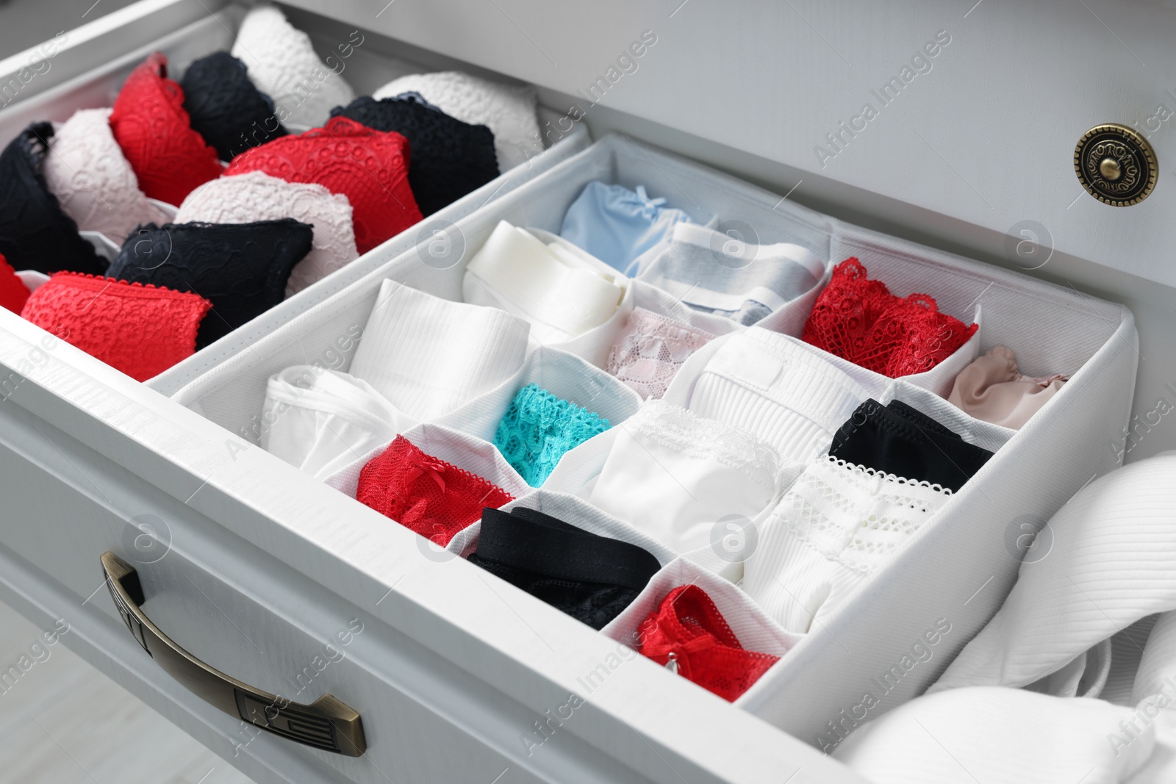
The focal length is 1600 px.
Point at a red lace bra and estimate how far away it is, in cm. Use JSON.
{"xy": [347, 174], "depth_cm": 79.7}
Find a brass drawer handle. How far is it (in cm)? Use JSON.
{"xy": [227, 689], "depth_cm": 58.0}
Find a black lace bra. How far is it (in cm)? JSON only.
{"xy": [217, 264], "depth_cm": 74.2}
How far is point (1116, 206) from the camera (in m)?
0.618
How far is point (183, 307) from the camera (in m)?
0.719
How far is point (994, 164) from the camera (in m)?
0.644
